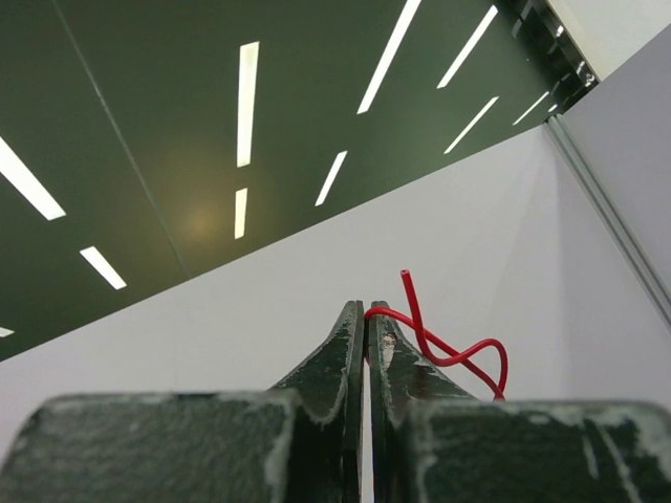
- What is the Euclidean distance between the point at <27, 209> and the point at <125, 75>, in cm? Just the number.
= 88.5
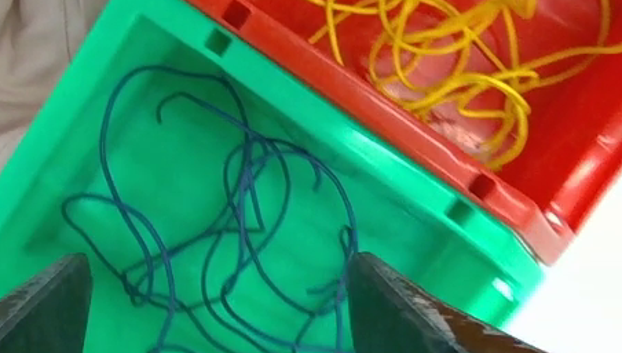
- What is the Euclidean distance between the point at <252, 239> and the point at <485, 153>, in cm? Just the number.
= 10.1
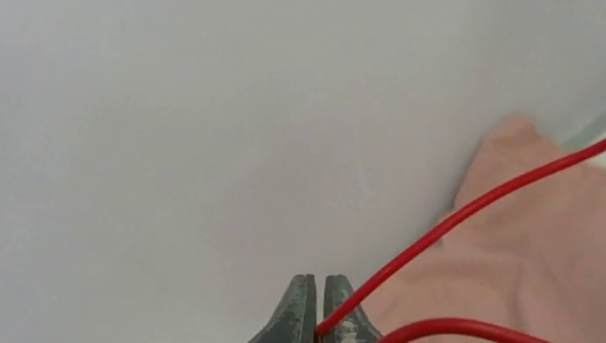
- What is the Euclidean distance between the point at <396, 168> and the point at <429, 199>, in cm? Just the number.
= 6.9
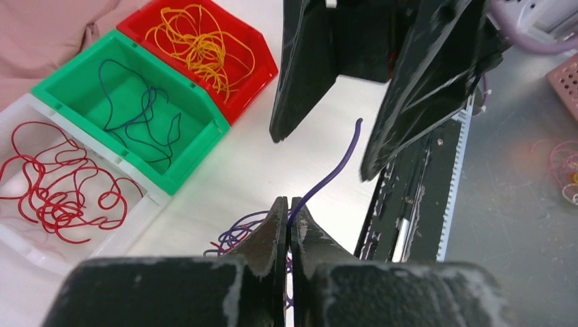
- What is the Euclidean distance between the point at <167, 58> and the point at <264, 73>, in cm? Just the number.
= 13.4
